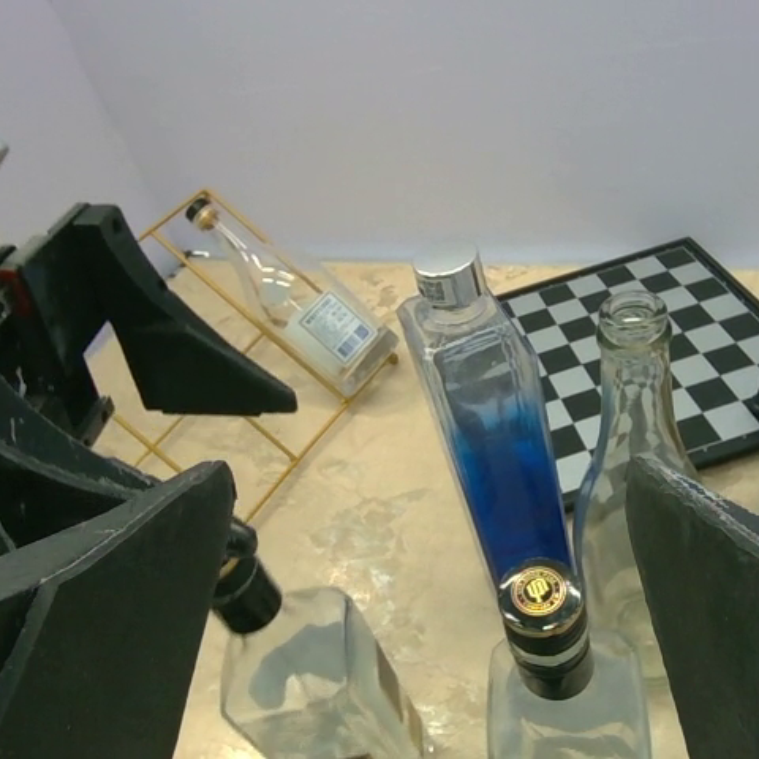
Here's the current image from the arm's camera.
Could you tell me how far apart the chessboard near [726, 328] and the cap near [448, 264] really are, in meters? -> Looks like 0.443 meters.
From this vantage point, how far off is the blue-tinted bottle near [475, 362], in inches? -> It's 13.9 inches away.
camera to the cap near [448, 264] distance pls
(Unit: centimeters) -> Estimated at 33.5 centimeters.
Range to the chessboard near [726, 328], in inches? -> It's 26.6 inches away.
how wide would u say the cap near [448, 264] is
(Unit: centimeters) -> Looks like 3.2 centimeters.
